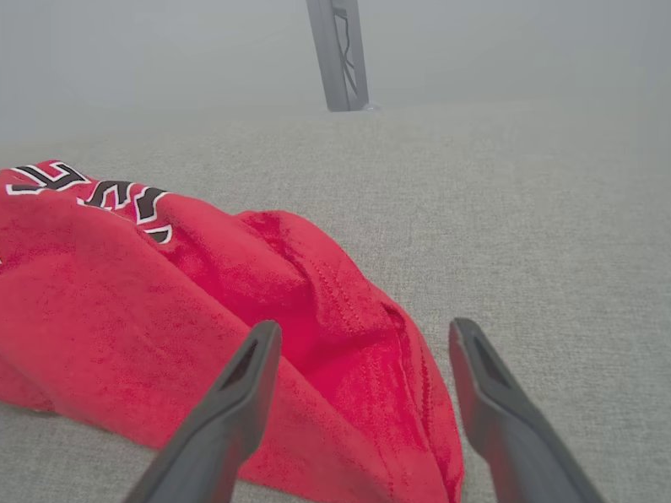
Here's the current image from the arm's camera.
The spot at pixel <633, 449> lies at roughly 14 cm from the camera.
The estimated depth of the garment located at <116, 296> from the camera is 17 cm.
Seen from the camera, the spot at pixel <516, 232> lies at a depth of 22 cm.
The camera depth at the spot at pixel <589, 369> is 16 cm.
